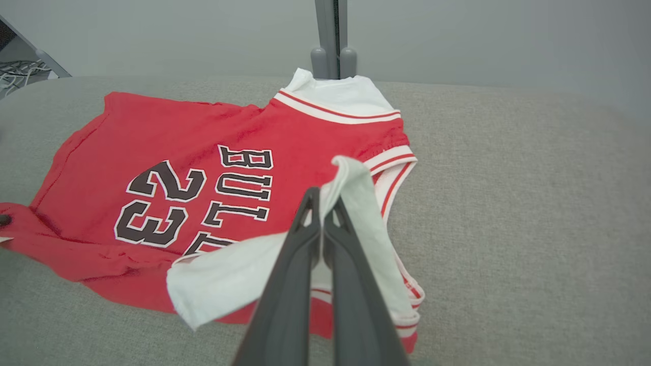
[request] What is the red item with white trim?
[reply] A sleeveless sports jersey
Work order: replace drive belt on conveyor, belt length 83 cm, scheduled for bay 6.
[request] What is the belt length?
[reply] 83 cm
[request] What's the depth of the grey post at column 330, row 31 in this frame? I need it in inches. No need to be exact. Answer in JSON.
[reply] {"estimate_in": 21}
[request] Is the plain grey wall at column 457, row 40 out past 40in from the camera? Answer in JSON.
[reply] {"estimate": false}
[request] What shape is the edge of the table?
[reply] Rounded at the corners
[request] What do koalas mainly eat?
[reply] Eucalyptus leaves
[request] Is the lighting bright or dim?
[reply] The scene is lit brightly and fairly evenly.
